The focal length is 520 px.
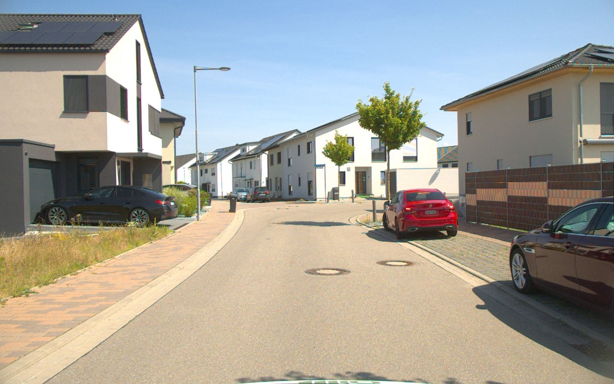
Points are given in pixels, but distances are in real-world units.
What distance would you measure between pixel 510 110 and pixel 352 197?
24.4 m

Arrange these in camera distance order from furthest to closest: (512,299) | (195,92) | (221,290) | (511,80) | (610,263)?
(511,80) → (195,92) → (221,290) → (512,299) → (610,263)

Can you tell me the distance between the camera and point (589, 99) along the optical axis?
70.0ft

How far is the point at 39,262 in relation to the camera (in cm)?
942

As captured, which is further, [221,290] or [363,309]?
[221,290]

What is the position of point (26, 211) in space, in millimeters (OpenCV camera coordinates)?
(-9625, 710, 17369)

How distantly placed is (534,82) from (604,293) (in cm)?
1964

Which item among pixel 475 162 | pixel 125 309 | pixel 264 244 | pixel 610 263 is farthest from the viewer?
pixel 475 162

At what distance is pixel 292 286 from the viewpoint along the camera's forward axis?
8.21 metres

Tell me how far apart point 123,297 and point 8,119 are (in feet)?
52.5

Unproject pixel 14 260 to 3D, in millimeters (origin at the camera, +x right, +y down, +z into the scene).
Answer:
(-5090, 1170, 8821)

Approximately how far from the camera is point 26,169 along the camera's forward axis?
17.5 metres

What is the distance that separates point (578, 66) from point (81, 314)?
20502 mm

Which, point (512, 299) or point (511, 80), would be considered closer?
point (512, 299)

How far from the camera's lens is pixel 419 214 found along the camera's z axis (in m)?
14.9

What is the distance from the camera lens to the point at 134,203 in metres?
18.2

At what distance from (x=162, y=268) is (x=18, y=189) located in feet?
34.5

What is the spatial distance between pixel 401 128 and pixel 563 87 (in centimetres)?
752

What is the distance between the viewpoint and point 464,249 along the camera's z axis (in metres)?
12.5

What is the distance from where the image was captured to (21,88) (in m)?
19.7

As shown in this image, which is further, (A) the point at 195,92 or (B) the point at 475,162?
(B) the point at 475,162

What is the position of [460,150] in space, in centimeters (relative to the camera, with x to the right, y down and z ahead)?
(885, -218, 3090)

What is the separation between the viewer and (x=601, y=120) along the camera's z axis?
70.4 feet
